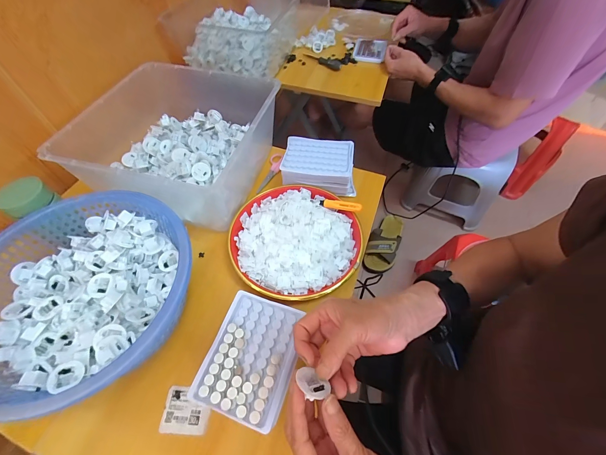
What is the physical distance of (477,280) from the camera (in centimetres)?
31.6

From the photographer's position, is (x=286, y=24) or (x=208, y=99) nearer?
(x=208, y=99)

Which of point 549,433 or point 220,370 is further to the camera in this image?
point 220,370

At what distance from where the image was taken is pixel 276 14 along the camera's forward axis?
0.865m

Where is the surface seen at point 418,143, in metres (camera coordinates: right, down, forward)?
(0.375, -0.276, 0.888)

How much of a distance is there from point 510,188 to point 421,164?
50.0 centimetres

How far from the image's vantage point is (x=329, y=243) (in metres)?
0.448

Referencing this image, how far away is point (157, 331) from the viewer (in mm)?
304

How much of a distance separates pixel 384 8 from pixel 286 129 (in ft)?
2.110

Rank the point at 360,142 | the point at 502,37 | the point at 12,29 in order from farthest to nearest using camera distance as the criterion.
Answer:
the point at 360,142 → the point at 502,37 → the point at 12,29

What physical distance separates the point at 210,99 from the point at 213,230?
29.4 centimetres

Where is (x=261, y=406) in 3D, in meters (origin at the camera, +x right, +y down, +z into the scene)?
(-0.044, 0.188, 0.287)

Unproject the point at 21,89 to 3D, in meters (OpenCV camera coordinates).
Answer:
(-0.485, -0.238, 0.460)

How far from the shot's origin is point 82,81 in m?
0.555

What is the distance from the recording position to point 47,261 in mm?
384

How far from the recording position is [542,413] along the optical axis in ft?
0.633

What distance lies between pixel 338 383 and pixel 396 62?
837 millimetres

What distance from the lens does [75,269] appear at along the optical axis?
38.4 centimetres

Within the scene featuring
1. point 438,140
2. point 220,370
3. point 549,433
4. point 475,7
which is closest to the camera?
point 549,433

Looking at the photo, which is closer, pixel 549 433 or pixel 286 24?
pixel 549 433

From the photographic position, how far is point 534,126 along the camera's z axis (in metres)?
0.719

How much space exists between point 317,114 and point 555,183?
44.01 inches

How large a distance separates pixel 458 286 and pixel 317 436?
0.212 meters
